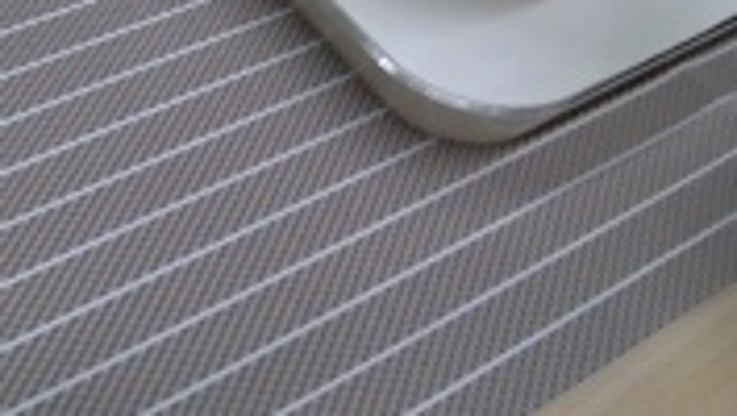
How do point <601, 76> and point <397, 272> compare, which is closer to the camera?
Point <397, 272>.
What's the depth of point <335, 18> in this frame?
Roughly 21.4 centimeters.
Can you tell how far point <426, 380> is from the camera?
Roughly 18.0 centimeters.
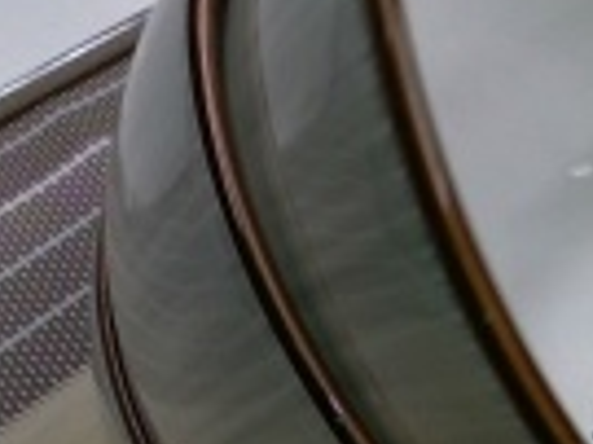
How do point <76, 182> and point <375, 230> compare, which is closer to the camera?
Point <375, 230>.
What's the depth of point <226, 441> in this frame?
Roughly 9.1 centimeters.
Can you tell how far point <59, 340> is from the camera?
Roughly 18.4 centimeters.
